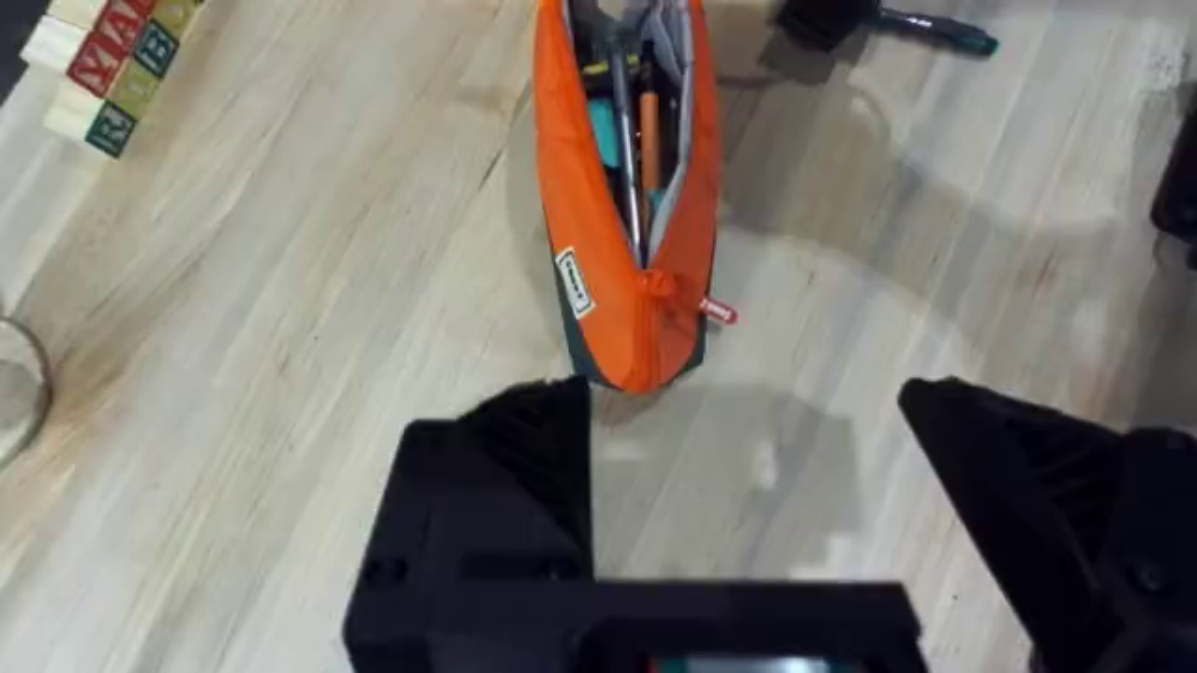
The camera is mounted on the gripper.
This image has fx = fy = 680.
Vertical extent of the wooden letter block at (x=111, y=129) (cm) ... 2.4
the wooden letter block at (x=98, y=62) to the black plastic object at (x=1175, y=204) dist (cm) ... 65.0
